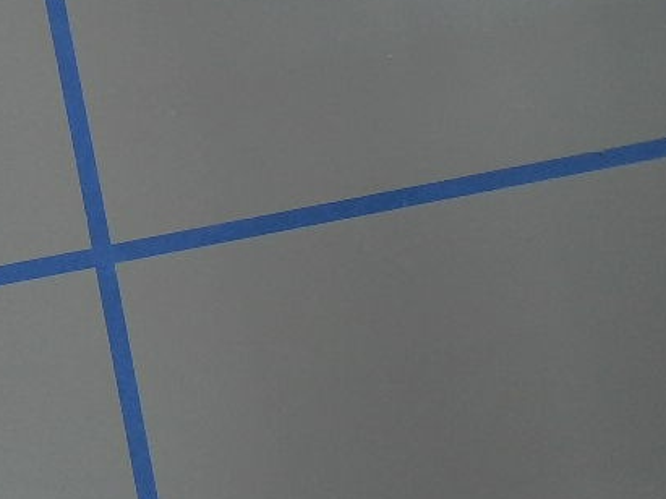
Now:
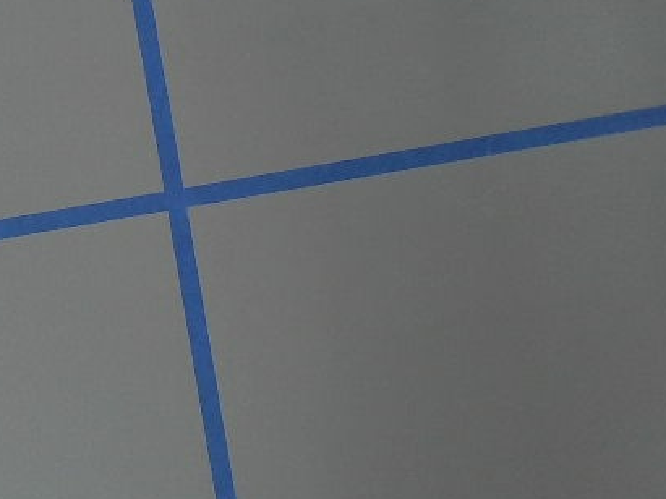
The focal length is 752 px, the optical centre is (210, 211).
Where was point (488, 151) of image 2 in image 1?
[405, 203]
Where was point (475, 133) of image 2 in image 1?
[392, 186]
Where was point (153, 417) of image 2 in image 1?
[84, 473]
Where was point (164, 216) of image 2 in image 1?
[92, 272]
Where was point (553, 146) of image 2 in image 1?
[466, 197]
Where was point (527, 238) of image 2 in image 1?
[444, 286]
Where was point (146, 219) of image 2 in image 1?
[74, 276]
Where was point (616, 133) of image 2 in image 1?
[525, 183]
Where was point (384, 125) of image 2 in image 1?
[306, 179]
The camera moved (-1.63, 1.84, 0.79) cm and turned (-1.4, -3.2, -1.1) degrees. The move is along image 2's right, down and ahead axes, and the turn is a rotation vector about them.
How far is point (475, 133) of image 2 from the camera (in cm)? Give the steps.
In image 1: (392, 186)
Lens distortion: small
With the camera's turn undone = (392, 186) rotated by (1.4, 3.2, 1.1) degrees = (438, 171)
Shift in y = 171 - 133 = 38 px
Pixels from centre = 171 - 211 = -40 px
Depth = (focal length * move down - pixels from centre * move ahead) / shift = (752 * 1.84 - (-40) * 0.79) / 38 = (1383.68 - (-31.6)) / 38 = 1415.28 / 38 = 37.2 cm
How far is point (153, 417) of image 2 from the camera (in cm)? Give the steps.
In image 1: (84, 473)
Lens distortion: small
With the camera's turn undone = (84, 473) rotated by (1.4, 3.2, 1.1) degrees = (123, 449)
Shift in y = 449 - 417 = 32 px
Pixels from centre = 449 - 211 = 238 px
Depth = (focal length * move down - pixels from centre * move ahead) / shift = (752 * 1.84 - 238 * 0.79) / 32 = (1383.68 - 188.02) / 32 = 1195.66 / 32 = 37.4 cm
